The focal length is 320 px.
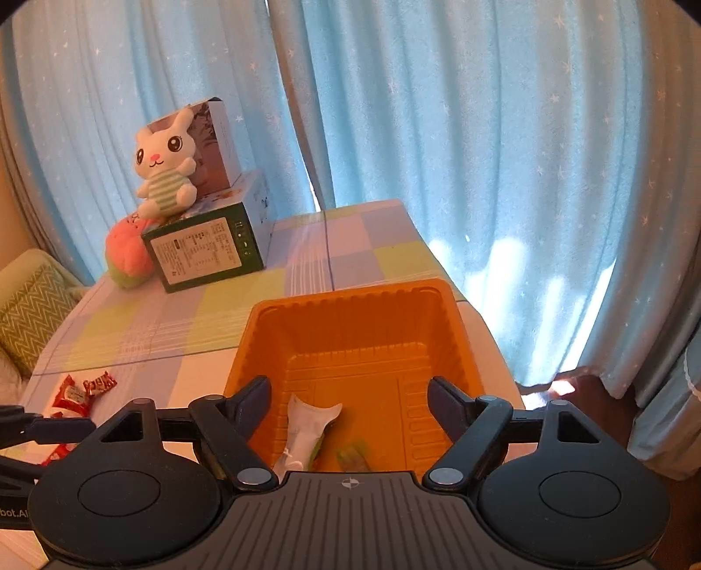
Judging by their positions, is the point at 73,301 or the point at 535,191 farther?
the point at 73,301

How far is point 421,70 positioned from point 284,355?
636 millimetres

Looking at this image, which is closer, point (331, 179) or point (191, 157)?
point (191, 157)

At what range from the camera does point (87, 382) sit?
36.2 centimetres

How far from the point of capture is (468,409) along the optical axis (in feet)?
0.32

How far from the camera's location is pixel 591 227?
63.0 centimetres

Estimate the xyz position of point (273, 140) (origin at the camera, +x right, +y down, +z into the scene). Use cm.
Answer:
(-16.6, -36.7, 66.1)

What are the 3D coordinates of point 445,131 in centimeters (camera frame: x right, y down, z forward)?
(21.8, -38.4, 63.9)

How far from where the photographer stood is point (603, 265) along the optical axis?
70.5 cm

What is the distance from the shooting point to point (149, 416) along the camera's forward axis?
0.07 meters

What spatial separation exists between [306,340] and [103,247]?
4.102ft

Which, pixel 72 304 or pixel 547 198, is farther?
pixel 72 304

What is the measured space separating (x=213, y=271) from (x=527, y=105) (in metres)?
0.75

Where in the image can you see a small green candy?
(352, 456)

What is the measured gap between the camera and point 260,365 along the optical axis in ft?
1.06

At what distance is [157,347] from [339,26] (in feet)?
2.44

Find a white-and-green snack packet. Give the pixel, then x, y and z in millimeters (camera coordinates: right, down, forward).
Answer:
(307,432), at (-35, 112, 272)

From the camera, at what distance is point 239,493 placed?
0.177ft

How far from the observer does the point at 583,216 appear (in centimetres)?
63.1
